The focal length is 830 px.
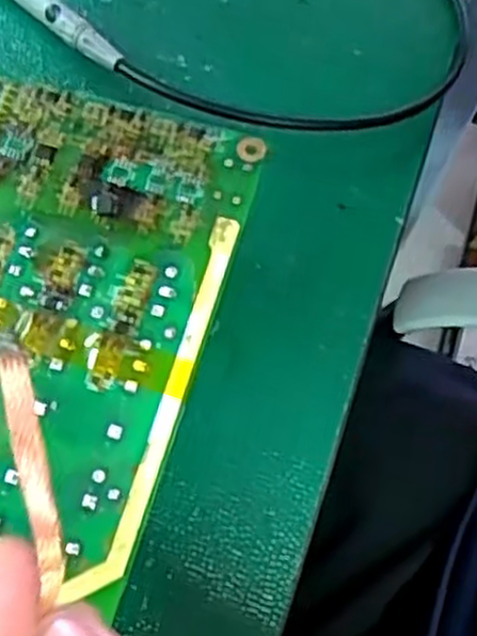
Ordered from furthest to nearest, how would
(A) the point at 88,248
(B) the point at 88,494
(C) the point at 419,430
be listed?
(C) the point at 419,430 > (A) the point at 88,248 > (B) the point at 88,494

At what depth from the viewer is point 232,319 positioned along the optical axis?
0.24 meters

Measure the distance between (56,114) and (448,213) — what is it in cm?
75.3

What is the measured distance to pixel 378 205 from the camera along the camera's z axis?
0.25 metres

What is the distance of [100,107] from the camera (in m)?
0.22

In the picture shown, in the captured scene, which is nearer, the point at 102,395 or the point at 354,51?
the point at 102,395

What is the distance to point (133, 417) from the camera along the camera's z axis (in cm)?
19.0

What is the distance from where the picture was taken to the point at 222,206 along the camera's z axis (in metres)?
0.21

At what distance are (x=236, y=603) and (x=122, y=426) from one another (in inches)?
2.31

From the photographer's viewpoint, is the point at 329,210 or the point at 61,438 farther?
the point at 329,210

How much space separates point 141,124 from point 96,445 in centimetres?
8.7

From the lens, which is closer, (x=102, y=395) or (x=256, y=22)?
(x=102, y=395)

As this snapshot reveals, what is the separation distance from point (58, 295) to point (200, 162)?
51 millimetres

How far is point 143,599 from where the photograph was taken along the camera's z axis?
0.21 metres

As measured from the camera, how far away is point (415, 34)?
27.5cm

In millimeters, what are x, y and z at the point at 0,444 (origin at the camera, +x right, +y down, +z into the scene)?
(-55, 29, 187)

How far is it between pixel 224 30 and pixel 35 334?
13.2 centimetres

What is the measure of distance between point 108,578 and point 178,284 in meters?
0.07

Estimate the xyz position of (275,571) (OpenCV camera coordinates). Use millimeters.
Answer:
(10, 66, 214)

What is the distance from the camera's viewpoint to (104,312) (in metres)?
0.20

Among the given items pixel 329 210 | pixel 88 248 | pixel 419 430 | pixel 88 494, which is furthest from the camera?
pixel 419 430

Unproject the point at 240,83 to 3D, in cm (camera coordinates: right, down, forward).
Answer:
(0.0, -7.5, 26.9)

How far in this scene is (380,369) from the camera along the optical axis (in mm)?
469
